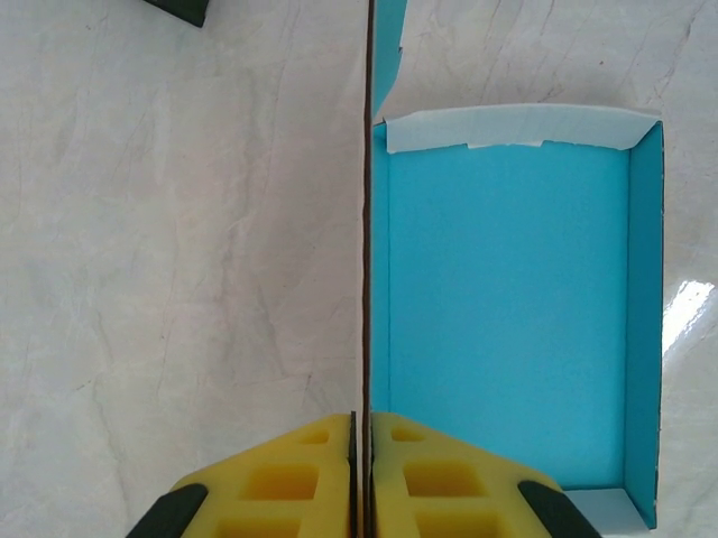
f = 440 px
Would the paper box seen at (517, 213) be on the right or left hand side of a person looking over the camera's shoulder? right
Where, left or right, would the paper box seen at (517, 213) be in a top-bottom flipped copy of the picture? right
